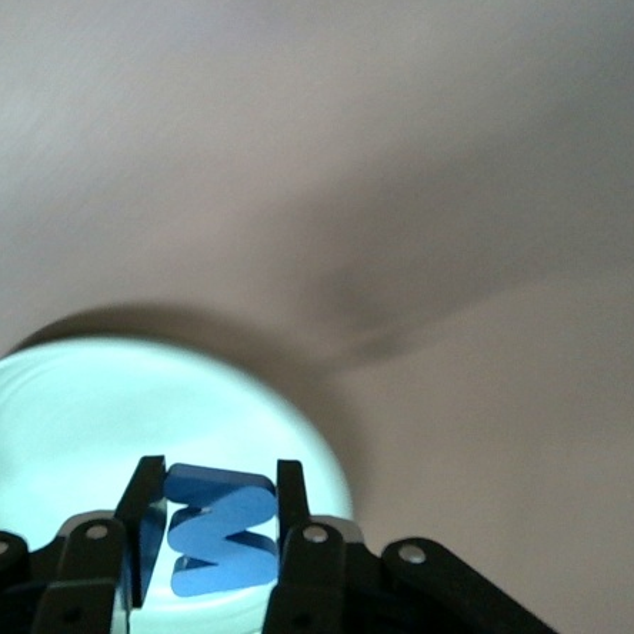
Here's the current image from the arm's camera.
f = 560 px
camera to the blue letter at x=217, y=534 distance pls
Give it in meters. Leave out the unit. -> 0.146
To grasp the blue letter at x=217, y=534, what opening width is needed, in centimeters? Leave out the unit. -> 2.5
